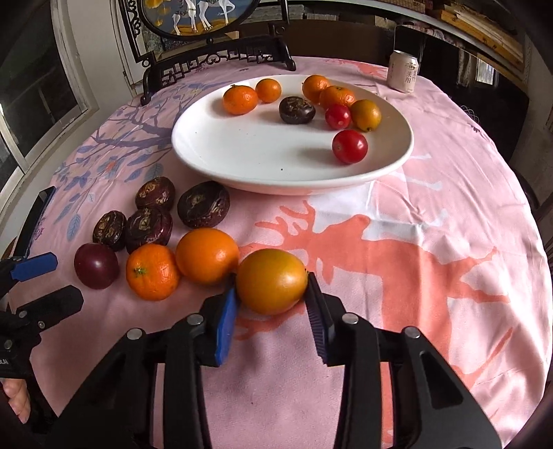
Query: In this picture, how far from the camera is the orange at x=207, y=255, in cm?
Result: 11 centimetres
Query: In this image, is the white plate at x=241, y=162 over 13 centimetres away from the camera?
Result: Yes
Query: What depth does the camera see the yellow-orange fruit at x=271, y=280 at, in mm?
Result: 100 millimetres
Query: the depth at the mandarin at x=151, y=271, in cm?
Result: 11 centimetres
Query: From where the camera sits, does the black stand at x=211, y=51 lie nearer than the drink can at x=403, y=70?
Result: No
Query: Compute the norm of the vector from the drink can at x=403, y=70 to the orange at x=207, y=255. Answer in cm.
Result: 47 centimetres
